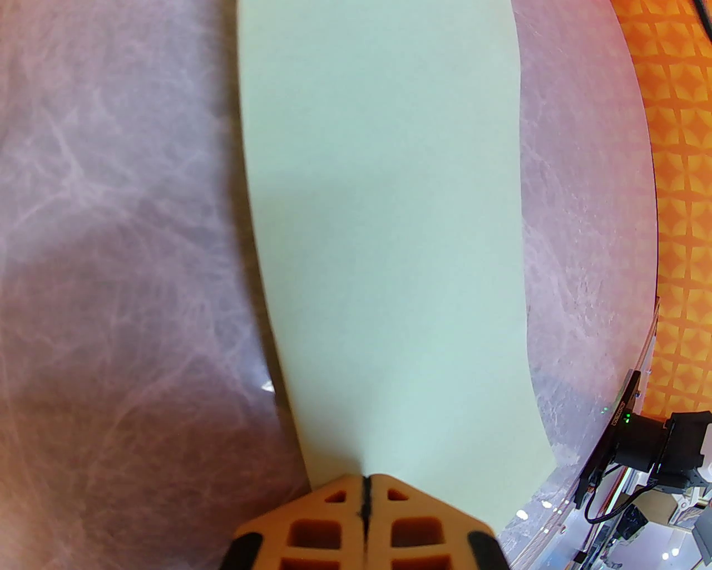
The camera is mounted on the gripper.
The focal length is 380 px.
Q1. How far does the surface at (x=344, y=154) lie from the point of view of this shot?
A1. 3.0 inches

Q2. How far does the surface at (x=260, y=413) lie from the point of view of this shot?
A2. 2.9 inches

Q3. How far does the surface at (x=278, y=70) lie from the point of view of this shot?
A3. 2.5 inches

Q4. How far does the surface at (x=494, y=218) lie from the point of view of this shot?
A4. 4.4 inches

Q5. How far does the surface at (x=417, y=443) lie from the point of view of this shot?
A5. 4.1 inches

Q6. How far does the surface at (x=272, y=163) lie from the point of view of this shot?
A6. 2.6 inches

